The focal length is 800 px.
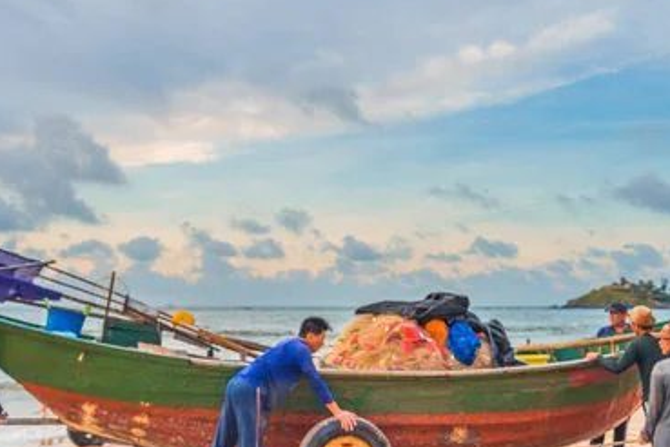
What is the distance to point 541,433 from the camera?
25.0 ft

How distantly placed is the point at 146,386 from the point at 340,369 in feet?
5.59

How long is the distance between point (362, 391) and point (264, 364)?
107 cm

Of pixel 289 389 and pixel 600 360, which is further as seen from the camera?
pixel 600 360

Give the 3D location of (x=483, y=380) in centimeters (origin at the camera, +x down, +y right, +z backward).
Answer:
(143, 135, -729)

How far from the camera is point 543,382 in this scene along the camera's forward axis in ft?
24.7

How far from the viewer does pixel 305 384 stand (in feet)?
22.7

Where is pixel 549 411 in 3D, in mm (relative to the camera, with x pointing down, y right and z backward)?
(1785, 2032, -7606)

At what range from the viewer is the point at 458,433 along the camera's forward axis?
7.28m

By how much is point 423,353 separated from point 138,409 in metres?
2.67

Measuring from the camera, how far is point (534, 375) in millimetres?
7448

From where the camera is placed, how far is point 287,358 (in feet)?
21.0

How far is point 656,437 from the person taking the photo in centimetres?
580

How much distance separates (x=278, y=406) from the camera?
22.3 ft

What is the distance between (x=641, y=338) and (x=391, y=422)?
8.84 ft

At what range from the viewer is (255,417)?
6.30m

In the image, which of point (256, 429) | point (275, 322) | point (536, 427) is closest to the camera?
point (256, 429)

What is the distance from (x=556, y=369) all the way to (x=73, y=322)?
476 centimetres

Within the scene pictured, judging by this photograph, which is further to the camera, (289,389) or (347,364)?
(347,364)

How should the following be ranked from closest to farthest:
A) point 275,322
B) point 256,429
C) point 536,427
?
point 256,429, point 536,427, point 275,322

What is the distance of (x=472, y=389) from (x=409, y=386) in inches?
24.5

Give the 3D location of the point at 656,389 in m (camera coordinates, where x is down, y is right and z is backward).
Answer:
(1.20, 2.31, -5.78)

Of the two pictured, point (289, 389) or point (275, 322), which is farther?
point (275, 322)
